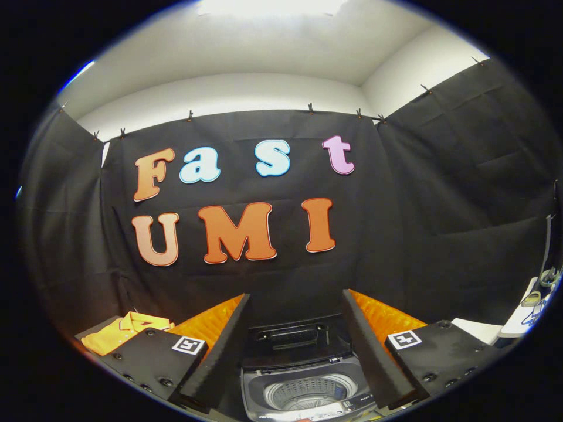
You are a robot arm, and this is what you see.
(1) How far is the surface at (212, 220) from where the picture was taken? No need to be exact.
Solution: Around 90 cm.
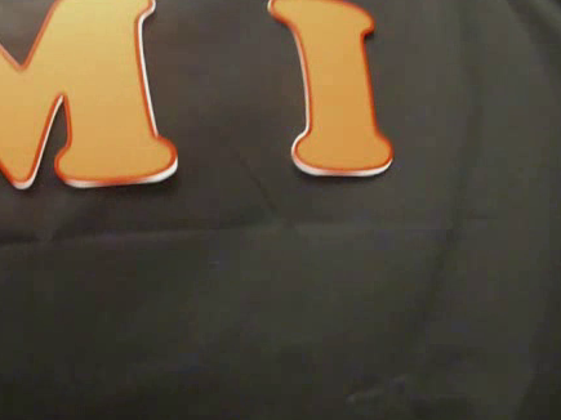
(2) How far is the wrinkled black cloth wall at (88, 333) from where the picture was taken? No need to be exact.
Solution: Around 50 cm.
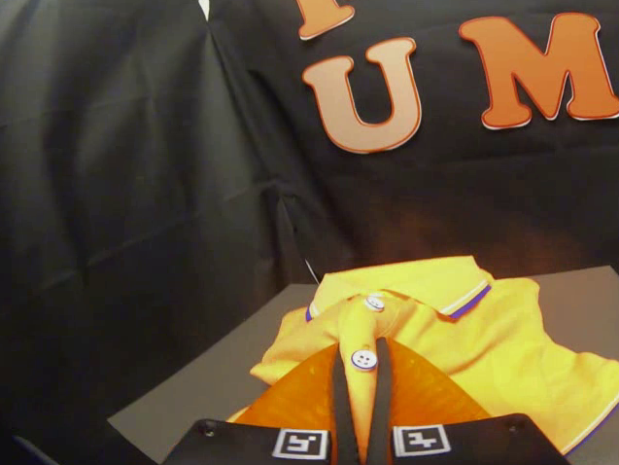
(3) How far is the table at (605, 311) from where the picture was taken? No need to be exact.
Solution: Around 16 cm.
